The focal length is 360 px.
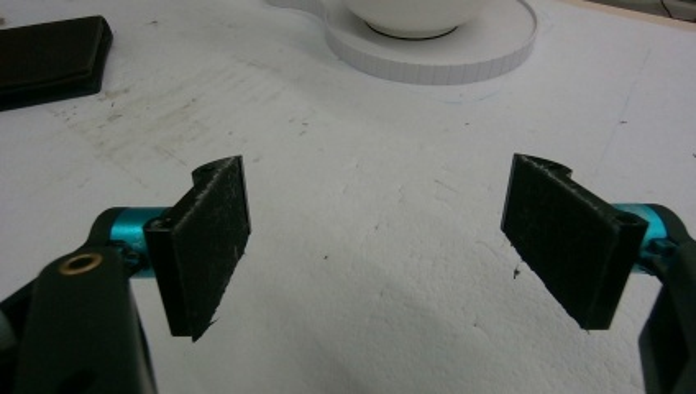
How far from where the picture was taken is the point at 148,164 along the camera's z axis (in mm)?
200

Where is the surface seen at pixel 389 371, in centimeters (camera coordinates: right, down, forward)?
(1.5, 6.2, 12.6)

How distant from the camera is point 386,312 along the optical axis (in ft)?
0.458

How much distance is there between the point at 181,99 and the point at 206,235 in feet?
0.637

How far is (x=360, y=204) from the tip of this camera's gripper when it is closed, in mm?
64

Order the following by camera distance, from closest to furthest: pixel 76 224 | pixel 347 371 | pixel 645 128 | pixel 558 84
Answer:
pixel 347 371 → pixel 76 224 → pixel 645 128 → pixel 558 84

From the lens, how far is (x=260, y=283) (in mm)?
150

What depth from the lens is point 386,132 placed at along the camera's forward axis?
211 mm

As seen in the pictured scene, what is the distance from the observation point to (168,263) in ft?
0.229

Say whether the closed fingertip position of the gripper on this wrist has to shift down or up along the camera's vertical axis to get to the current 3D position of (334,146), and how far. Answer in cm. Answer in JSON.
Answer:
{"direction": "up", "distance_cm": 3.5}

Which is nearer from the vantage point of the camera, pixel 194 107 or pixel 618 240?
pixel 618 240

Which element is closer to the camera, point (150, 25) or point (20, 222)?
point (20, 222)

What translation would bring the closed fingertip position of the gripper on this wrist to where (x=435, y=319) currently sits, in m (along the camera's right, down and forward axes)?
(0.025, 0.041, 0.025)

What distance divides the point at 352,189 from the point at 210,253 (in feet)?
0.349

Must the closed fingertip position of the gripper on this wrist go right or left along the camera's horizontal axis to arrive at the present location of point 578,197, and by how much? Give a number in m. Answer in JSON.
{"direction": "right", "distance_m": 0.043}

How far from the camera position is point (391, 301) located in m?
0.143

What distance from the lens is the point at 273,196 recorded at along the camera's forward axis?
0.182m

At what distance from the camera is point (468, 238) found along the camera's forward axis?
161 mm

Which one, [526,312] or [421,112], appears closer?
[526,312]

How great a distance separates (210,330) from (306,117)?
0.445 feet

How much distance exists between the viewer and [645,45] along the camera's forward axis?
0.270 metres

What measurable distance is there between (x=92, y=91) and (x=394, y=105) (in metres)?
0.209

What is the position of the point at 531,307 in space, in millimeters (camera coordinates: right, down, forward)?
(72, 44, 139)

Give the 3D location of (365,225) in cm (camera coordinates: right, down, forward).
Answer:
(0.8, 1.4, 16.7)

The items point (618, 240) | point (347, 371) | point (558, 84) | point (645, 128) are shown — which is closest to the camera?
point (618, 240)

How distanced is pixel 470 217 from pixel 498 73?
0.130 meters

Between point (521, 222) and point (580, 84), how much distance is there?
19.1cm
